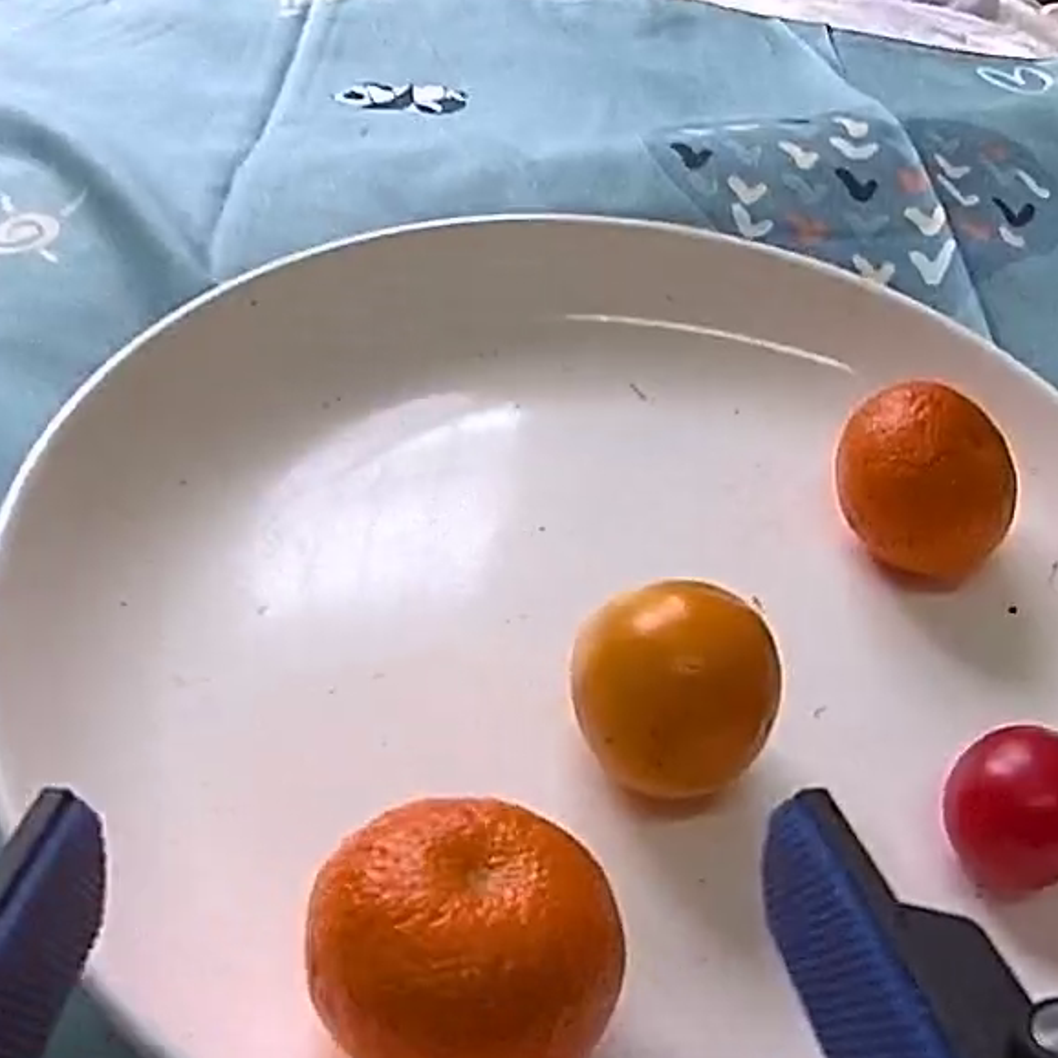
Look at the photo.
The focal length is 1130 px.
With the gripper fingers opening to 1in, is the yellow-orange fruit at (676,687) narrow enough to fit between them?
a. No
b. Yes
a

The white plate at (354,484) doesn't move. Which way, right or left, does the red tomato at (1022,806) need to travel in the image to reach it?
a. left
b. right
a

From the camera's view, to reach the yellow-orange fruit at (676,687), which way must the red tomato at (1022,806) travel horizontally?
a. right
b. left
b

